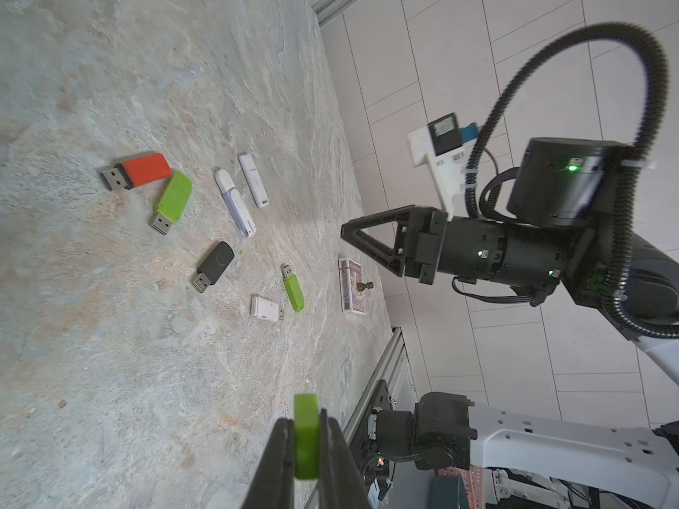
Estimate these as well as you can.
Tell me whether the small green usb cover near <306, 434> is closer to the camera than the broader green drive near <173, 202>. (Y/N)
Y

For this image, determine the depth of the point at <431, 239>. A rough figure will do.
28 centimeters

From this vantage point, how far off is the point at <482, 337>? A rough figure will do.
69 centimeters

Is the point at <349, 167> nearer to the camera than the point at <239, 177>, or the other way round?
the point at <239, 177>

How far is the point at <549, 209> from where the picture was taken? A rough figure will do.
27 centimeters

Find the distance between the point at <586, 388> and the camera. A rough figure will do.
64 centimeters

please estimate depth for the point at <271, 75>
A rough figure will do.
41 centimeters

